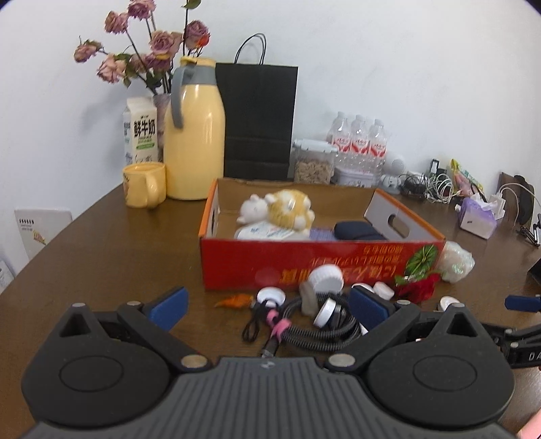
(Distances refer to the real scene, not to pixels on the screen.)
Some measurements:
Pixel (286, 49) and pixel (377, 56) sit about 303 millimeters from each other.
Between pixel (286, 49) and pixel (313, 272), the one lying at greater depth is pixel (286, 49).
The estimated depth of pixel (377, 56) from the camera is 627 millimeters.
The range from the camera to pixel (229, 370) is 55 millimeters.
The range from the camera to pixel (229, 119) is 609 millimeters.
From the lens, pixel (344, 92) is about 682 millimeters away.
